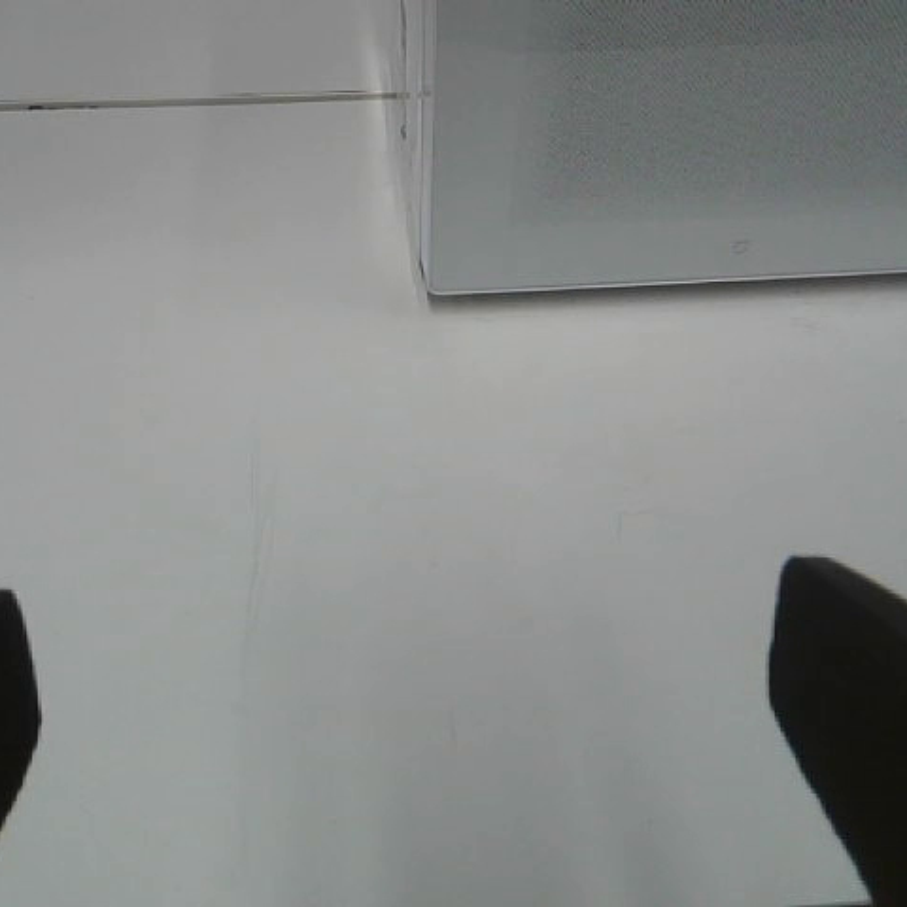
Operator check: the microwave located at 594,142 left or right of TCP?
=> right
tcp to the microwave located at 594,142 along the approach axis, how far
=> about 361 millimetres
